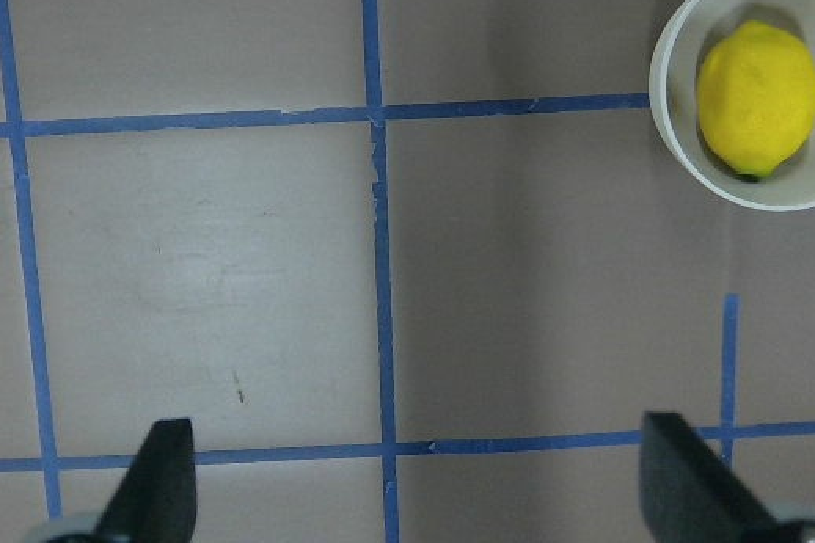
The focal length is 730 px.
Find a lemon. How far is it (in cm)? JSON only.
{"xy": [757, 98], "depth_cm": 42.1}
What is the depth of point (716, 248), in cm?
49.8
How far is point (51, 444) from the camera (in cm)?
51.4
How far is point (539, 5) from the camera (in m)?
0.474
